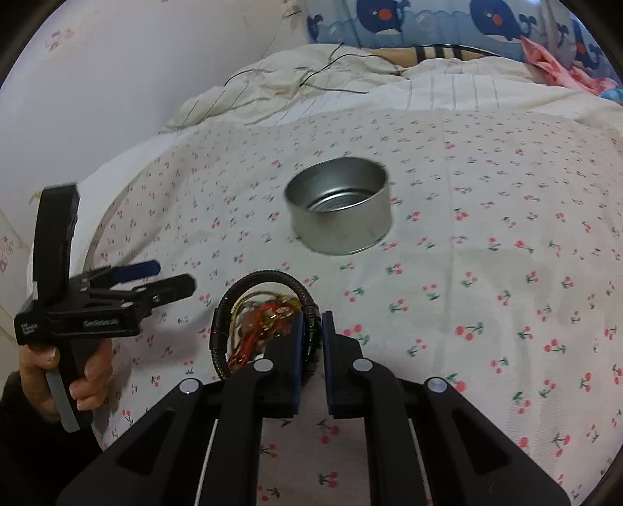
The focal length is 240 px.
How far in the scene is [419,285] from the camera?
16.0 cm

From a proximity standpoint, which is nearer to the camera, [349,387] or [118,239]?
[349,387]

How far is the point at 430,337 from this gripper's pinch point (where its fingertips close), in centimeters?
7.6

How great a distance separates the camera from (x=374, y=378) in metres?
0.068

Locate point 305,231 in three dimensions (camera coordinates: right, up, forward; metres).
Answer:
(-0.007, 0.027, 0.214)

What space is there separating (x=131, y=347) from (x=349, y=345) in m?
0.240

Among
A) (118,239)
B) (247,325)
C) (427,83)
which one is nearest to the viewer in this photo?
(247,325)

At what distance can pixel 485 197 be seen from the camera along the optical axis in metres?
0.188

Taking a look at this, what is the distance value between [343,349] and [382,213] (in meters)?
0.134

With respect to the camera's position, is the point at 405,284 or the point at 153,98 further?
the point at 153,98

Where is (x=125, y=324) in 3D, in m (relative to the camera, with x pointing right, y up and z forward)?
(-0.109, -0.037, 0.104)

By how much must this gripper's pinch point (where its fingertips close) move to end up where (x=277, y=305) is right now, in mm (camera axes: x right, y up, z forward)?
(-26, 5, 37)

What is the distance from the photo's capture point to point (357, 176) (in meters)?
0.243

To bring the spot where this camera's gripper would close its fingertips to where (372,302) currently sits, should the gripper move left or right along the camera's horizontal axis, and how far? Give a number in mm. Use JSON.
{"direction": "right", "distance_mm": 41}

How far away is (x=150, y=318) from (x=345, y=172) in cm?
27.5

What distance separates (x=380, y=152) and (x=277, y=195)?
0.162 m

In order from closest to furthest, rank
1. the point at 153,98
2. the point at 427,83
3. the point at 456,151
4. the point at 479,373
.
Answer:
the point at 479,373, the point at 456,151, the point at 427,83, the point at 153,98

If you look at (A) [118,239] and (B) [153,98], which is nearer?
(A) [118,239]

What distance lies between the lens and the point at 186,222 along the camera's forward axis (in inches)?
13.39

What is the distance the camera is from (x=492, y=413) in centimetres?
8.4

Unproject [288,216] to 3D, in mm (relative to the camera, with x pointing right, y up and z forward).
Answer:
(-27, 50, 268)

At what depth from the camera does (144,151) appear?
0.449 metres

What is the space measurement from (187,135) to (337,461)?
2.224 ft

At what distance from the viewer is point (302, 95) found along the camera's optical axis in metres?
0.667

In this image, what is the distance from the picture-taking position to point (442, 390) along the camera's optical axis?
0.197ft

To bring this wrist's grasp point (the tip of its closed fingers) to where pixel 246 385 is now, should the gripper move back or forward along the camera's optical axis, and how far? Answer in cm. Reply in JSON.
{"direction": "back", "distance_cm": 6.4}

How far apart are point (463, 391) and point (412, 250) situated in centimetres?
11.5
